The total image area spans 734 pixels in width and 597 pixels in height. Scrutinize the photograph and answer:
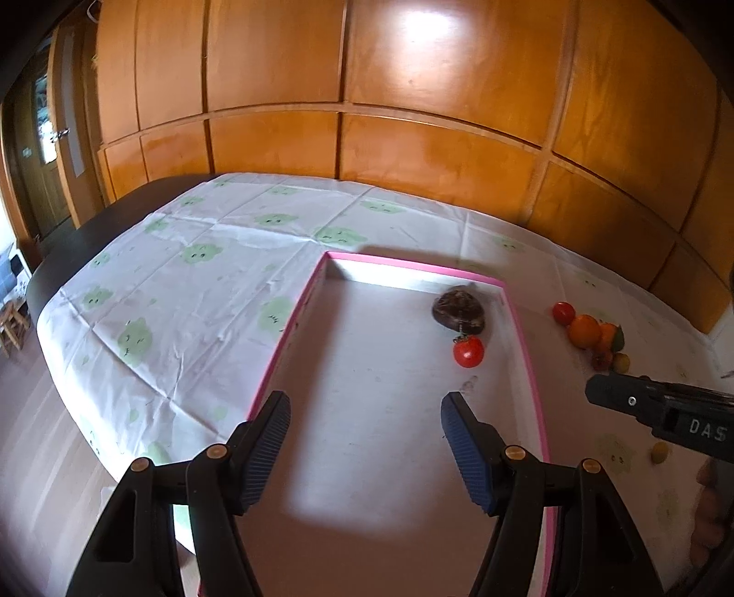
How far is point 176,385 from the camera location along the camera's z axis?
0.186m

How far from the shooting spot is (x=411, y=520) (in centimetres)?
13.7

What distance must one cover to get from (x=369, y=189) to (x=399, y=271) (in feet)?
0.918

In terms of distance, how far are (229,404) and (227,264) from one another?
0.184 meters

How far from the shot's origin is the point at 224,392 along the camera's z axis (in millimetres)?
189

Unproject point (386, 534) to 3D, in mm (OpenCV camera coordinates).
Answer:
(13, 126, 130)

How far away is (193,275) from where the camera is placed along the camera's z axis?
284mm

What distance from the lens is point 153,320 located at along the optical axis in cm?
23.2

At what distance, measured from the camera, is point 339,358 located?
0.218m

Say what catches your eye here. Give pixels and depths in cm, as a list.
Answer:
- red tomato (469, 352): 20.7 cm
- dark wrinkled fruit (458, 310): 23.3 cm
- pink-rimmed tray (293, 317): 21.1 cm

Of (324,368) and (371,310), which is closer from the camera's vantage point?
(324,368)

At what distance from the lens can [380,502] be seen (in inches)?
5.71

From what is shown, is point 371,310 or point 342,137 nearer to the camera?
point 371,310

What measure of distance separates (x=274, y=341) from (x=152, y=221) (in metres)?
0.409

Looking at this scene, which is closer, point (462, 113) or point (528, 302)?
point (528, 302)

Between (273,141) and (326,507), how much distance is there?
2.125 feet

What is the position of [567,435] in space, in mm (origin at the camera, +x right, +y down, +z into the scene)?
(173, 98, 180)

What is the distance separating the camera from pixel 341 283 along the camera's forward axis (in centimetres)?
28.2
